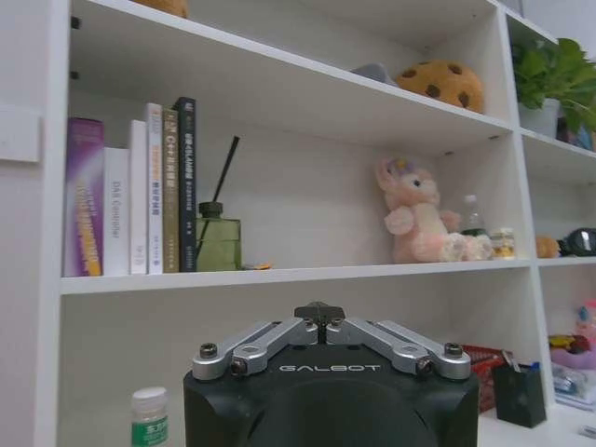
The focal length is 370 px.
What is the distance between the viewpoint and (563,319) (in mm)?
1427

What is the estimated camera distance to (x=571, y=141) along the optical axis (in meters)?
1.28

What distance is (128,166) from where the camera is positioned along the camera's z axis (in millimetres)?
490

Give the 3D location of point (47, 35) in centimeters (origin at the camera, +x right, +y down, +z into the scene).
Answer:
(-41.7, -32.0, 60.5)

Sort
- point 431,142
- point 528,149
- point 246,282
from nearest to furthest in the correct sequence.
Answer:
point 246,282
point 431,142
point 528,149

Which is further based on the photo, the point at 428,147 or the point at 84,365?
the point at 428,147

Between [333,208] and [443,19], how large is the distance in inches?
24.73

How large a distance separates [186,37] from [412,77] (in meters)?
0.69

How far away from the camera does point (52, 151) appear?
1.301ft

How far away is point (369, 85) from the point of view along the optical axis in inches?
26.46

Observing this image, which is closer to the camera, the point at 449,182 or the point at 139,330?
the point at 139,330

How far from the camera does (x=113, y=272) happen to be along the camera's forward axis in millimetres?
464

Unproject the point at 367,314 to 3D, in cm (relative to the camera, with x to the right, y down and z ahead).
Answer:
(16.9, 21.1, 90.7)

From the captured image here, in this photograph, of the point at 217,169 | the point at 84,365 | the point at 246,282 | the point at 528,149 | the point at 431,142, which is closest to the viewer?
the point at 246,282

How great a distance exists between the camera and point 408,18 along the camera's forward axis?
3.283 ft

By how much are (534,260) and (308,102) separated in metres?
0.67

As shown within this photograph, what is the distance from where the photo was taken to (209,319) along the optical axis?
0.70 metres

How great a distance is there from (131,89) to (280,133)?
0.32 metres

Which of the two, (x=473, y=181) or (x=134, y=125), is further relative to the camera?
(x=473, y=181)

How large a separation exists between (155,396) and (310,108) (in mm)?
573

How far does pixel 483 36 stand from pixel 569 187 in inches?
38.33

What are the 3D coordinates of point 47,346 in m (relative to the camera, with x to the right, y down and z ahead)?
(-0.256, 0.120, 0.371)

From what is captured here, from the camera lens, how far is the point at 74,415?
57.1cm
